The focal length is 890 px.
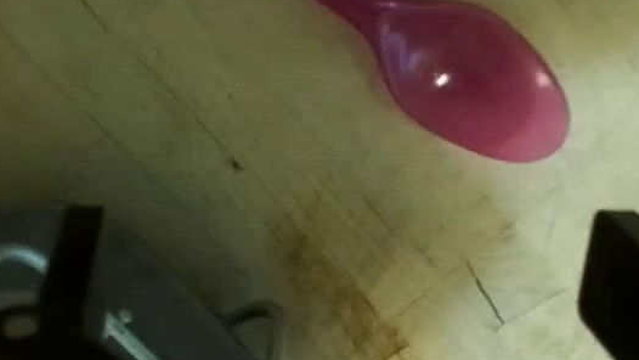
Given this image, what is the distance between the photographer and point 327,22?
238 mm

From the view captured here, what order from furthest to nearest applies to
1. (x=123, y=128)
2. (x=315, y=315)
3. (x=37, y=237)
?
(x=315, y=315), (x=123, y=128), (x=37, y=237)

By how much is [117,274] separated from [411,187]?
3.38 inches

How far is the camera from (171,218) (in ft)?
0.869

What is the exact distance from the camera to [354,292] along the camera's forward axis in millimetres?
273

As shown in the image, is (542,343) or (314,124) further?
(542,343)

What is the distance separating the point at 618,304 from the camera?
159mm

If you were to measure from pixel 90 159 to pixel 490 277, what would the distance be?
4.75 inches

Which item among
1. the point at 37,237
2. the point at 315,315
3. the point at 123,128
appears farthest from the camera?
the point at 315,315

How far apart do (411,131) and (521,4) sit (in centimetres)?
4.3

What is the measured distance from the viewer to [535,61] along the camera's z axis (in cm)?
23.9

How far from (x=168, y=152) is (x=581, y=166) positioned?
0.112 m

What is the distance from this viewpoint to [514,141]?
0.249 m

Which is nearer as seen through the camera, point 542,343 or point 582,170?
point 582,170

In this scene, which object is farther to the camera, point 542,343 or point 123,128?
point 542,343

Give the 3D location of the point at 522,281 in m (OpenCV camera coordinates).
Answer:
(0.057, 0.029, 0.269)

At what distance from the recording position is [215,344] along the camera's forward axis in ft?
0.783

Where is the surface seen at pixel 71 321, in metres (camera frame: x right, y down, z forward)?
(-0.033, 0.019, 0.117)

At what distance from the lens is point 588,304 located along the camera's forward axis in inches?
6.70

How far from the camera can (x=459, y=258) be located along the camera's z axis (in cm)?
26.7

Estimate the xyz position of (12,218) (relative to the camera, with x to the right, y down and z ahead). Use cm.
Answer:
(-8.4, 1.1, 23.5)

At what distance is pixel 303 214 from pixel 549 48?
0.080 metres

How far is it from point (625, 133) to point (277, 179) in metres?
0.092
